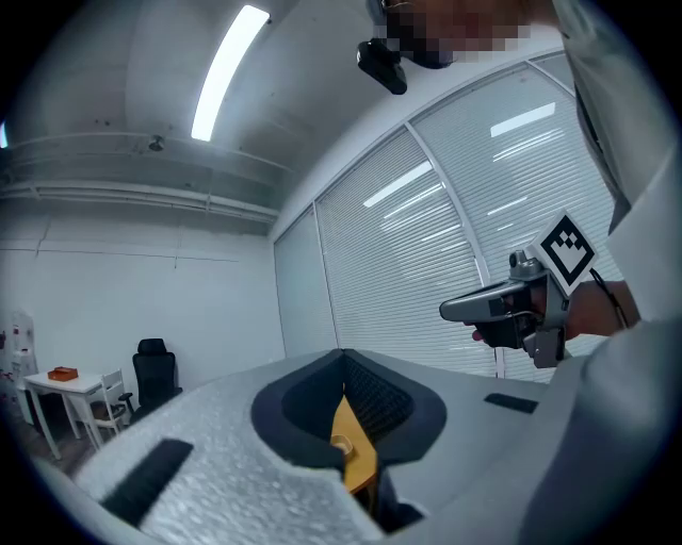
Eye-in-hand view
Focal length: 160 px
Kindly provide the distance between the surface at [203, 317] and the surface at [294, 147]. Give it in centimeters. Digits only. 282.5
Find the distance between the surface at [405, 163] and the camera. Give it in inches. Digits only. 37.2
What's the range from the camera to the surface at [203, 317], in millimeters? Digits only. 1647
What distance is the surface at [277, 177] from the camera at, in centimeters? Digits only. 240.3
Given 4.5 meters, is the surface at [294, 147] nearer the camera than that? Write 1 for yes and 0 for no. 1
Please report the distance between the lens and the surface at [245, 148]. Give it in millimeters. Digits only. 1918
